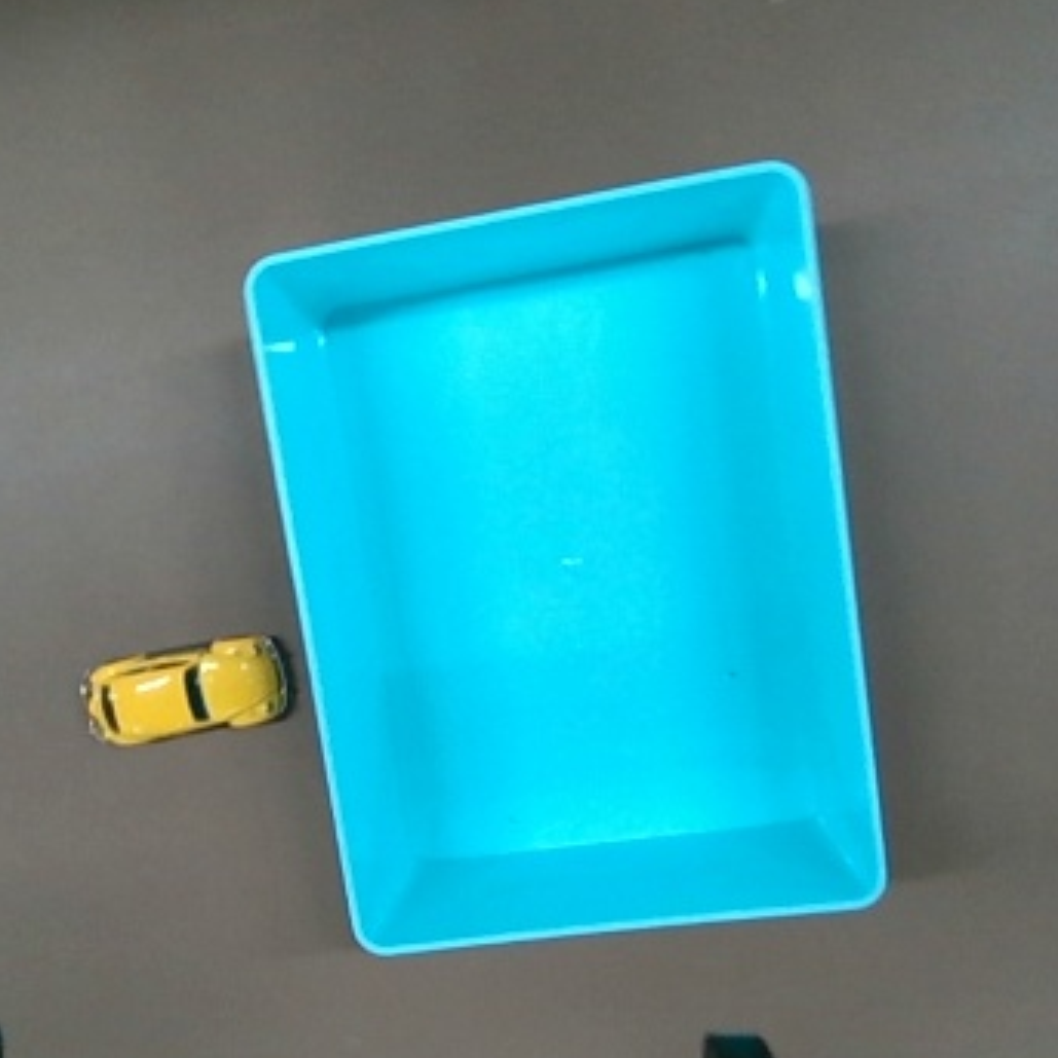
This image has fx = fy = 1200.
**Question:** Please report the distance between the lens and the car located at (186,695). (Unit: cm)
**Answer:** Roughly 61.1 cm.

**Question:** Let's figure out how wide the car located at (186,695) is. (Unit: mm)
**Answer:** Roughly 41 mm.

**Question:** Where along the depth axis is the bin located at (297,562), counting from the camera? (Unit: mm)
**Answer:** Roughly 535 mm.

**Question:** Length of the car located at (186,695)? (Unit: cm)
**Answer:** Roughly 10.7 cm.

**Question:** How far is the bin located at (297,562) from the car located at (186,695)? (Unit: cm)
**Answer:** Roughly 11.9 cm.

